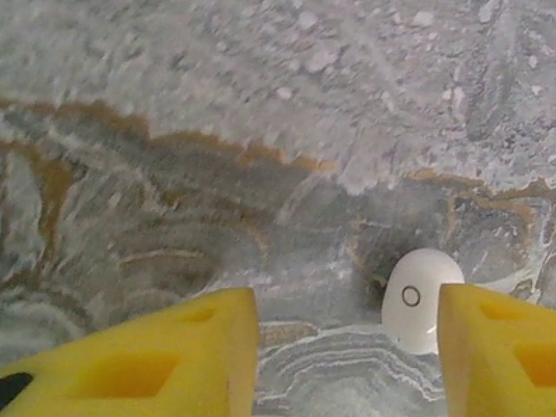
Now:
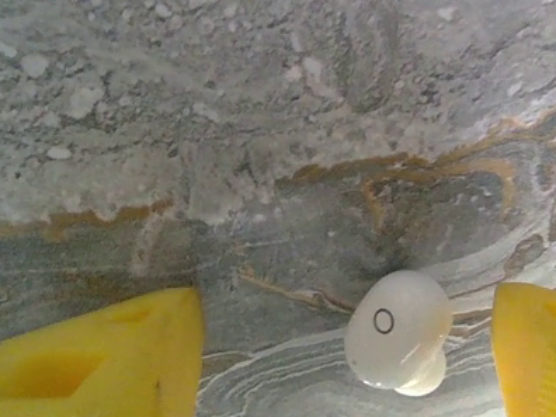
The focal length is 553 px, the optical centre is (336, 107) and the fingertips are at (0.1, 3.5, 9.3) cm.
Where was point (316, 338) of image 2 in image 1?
[369, 329]
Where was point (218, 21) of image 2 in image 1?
[422, 40]
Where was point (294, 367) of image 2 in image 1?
[342, 354]
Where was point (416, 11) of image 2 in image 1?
[522, 81]
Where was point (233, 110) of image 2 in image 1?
[403, 106]
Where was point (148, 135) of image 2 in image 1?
[345, 103]
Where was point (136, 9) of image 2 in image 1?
[383, 10]
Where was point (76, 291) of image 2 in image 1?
[229, 221]
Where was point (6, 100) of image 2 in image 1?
[274, 37]
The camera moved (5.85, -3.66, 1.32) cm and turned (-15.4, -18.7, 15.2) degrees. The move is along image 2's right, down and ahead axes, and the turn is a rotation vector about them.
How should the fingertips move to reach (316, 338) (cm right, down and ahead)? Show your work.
Same point in image 1: (369, 329)
Lens distortion: small
With the camera's turn undone = (369, 329) rotated by (15.4, 18.7, -15.2) degrees = (592, 141)
Shift in x = 592 − 316 = 276 px
Pixels from centre = 592 − 336 = 256 px
Depth = (focal length × move right − pixels from centre × move ahead) ÷ shift = (553 × 5.85 − 256 × 1.32) ÷ 276 = (3235.05 − 337.92) ÷ 276 = 2897.13 ÷ 276 = 10.5 cm
Right of the camera = (x − centre x) × depth ÷ focal length = (316 − 336) × 10.5 ÷ 553 = -0.4 cm
Down from the camera = (y − centre y) × depth ÷ focal length = (338 − 107) × 10.5 ÷ 553 = 4.4 cm
From the fingertips = (right, down, depth) − fingertips = (-0.4, 4.4, 10.5) − (0.1, 3.5, 9.3) = (-0.5, 0.9, 1.2) cm
Would the fingertips close on that exact spot? maybe
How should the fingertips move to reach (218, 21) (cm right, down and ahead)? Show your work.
Same point in image 1: (422, 40)
Lens distortion: small
With the camera's turn undone = (422, 40) rotated by (15.4, 18.7, -15.2) degrees = (591, -189)
Shift in x = 591 − 218 = 373 px
Pixels from centre = 591 − 336 = 255 px
Depth = (focal length × move right − pixels from centre × move ahead) ÷ shift = (553 × 5.85 − 255 × 1.32) ÷ 373 = (3235.05 − 336.6) ÷ 373 = 2898.45 ÷ 373 = 7.8 cm
Right of the camera = (x − centre x) × depth ÷ focal length = (218 − 336) × 7.8 ÷ 553 = -1.7 cm
Down from the camera = (y − centre y) × depth ÷ focal length = (21 − 107) × 7.8 ÷ 553 = -1.2 cm
From the fingertips = (right, down, depth) − fingertips = (-1.7, -1.2, 7.8) − (0.1, 3.5, 9.3) = (-1.8, -4.7, -1.5) cm
Would the fingertips close on that exact spot? no
